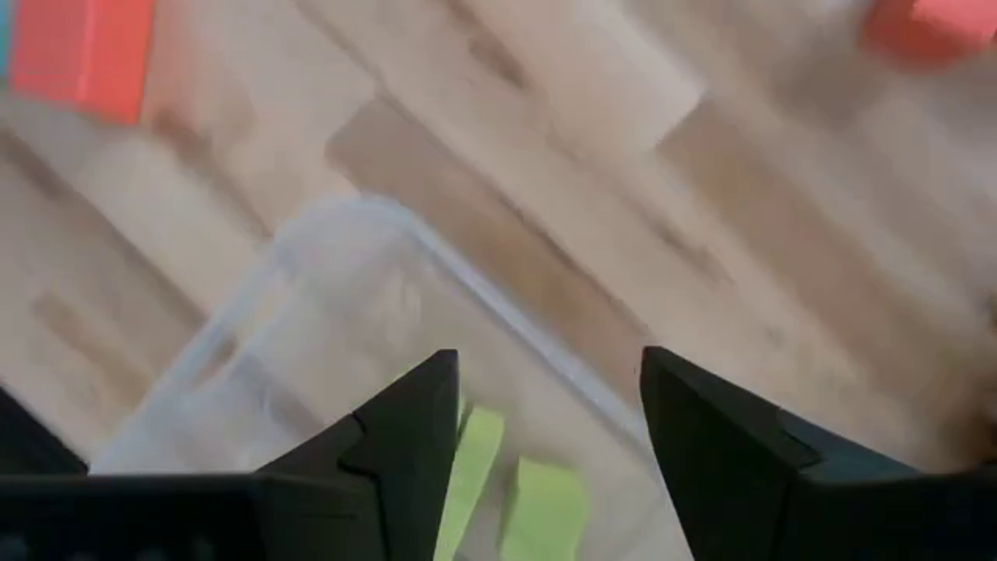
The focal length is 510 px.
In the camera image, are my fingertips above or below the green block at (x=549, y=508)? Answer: Above
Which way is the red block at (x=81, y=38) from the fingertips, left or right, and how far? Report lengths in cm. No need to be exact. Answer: 17cm to the left
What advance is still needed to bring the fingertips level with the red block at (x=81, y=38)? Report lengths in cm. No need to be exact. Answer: 11cm
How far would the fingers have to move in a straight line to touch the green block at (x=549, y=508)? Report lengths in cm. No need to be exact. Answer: 14cm
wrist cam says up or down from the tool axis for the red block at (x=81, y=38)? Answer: Up
